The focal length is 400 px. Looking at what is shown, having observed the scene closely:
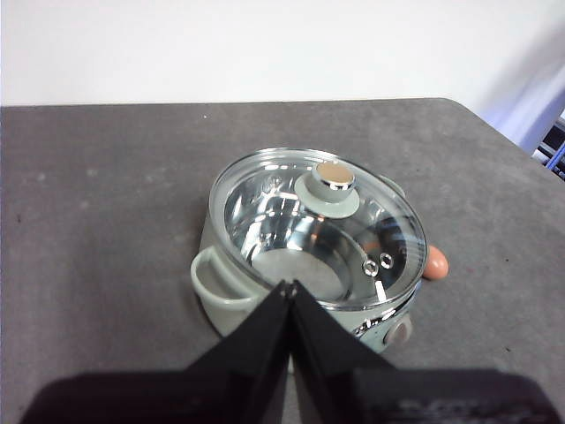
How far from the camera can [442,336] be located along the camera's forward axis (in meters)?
0.523

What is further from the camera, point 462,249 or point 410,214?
point 462,249

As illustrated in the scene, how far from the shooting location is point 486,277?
0.626m

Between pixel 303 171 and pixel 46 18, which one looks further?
pixel 46 18

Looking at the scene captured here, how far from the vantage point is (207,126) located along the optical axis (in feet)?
2.508

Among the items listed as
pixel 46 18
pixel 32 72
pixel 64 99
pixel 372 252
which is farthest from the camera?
pixel 64 99

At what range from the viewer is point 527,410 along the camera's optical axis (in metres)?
0.052

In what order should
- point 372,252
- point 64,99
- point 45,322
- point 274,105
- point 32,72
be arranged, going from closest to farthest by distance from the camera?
point 45,322, point 372,252, point 32,72, point 64,99, point 274,105

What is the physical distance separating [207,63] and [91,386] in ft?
2.643

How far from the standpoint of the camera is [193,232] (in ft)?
1.835

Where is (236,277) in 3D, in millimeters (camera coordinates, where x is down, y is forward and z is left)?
(59, 363, 48)

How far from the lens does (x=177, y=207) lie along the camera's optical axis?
59.0 cm

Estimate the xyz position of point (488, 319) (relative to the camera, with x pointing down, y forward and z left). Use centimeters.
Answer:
(14.9, 56.3, -27.9)

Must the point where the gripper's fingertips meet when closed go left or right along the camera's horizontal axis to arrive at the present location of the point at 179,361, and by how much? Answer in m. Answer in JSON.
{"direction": "left", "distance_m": 0.114}

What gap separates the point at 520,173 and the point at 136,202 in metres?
0.812

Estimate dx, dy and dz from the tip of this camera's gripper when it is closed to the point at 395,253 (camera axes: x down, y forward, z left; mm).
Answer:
(20, 327, -122)

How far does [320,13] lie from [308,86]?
161mm

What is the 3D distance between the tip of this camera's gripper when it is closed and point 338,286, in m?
0.402

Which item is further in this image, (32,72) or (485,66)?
(485,66)

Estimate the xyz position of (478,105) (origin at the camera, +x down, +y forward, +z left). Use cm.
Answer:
(-34.3, 129.2, -60.6)

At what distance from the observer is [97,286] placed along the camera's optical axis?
1.522 feet

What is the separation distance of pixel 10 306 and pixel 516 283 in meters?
0.684

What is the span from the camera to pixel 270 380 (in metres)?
0.092

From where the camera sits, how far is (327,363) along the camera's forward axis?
0.263 ft

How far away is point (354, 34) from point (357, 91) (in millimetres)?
156

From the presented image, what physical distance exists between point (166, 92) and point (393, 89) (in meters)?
0.594

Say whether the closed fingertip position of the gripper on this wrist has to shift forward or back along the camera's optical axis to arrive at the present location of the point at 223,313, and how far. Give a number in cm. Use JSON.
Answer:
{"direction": "forward", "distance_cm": 26.6}
